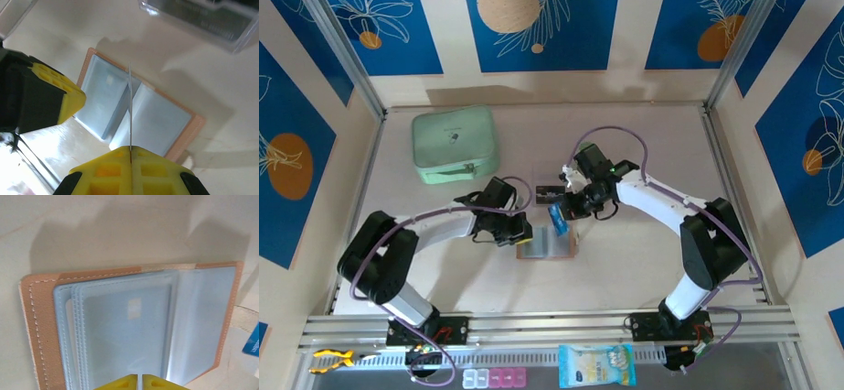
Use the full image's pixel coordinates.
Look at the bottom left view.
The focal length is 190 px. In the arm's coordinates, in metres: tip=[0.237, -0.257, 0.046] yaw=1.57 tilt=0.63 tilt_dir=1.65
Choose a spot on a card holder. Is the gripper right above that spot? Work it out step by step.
Card holder: at (39, 342)
Where the gripper would land: (111, 356)
Offset right in the image ≈ -0.035 m
Offset up in the image ≈ 0.023 m
Image right, in the arm's axes = (cos(yaw), sin(yaw)) = (cos(1.57), sin(1.57)) = (0.001, 1.000)
Image up, in the arm's axes = (-sin(yaw), cos(yaw)) = (-1.000, 0.001)
Move = offset right × image right + offset up × image up = -0.035 × (0.001, 1.000) + 0.023 × (-1.000, 0.001) = (-0.023, -0.035) m
Goal = tip + move = (0.237, -0.257) + (-0.023, -0.035) = (0.214, -0.292) m
Distance to move = √((-0.023)² + (-0.035)²) = 0.042 m
Lined up (within 0.02 m)? 0.042 ≥ 0.02, so no
